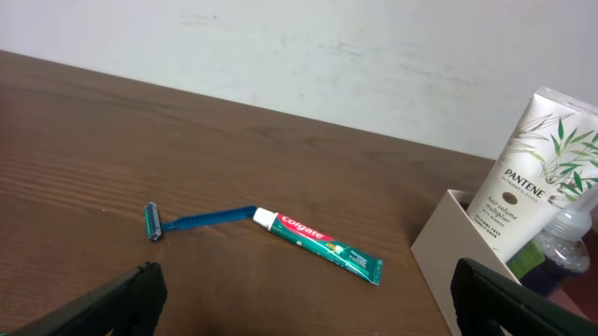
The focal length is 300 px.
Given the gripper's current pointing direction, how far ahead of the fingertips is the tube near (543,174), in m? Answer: 0.138 m
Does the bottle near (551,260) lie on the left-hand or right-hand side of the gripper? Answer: Right
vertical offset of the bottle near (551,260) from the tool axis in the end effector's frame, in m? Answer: 0.110 m down
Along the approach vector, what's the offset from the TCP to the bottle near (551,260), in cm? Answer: 12.4 cm
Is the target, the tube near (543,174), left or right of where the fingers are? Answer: Right
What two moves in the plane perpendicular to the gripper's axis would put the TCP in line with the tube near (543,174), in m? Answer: 0.188 m right and 0.034 m down
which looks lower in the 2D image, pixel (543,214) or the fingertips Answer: The fingertips
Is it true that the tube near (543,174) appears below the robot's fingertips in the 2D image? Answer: No
